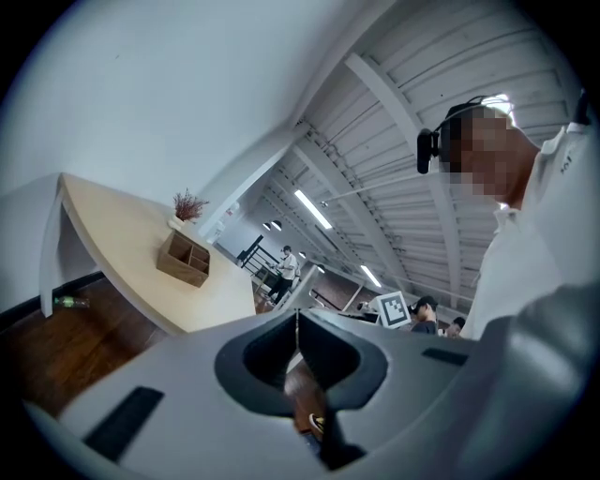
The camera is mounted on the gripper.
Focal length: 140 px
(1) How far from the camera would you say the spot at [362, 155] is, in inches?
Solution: 64.3 in
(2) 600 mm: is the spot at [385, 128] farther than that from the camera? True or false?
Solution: true
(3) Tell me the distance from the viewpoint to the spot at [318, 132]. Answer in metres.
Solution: 1.758 m
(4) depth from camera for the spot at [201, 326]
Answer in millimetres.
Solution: 308 mm
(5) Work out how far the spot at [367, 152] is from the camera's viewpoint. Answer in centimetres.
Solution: 154.7 cm
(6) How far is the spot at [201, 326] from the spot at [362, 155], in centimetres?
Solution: 221.6 cm
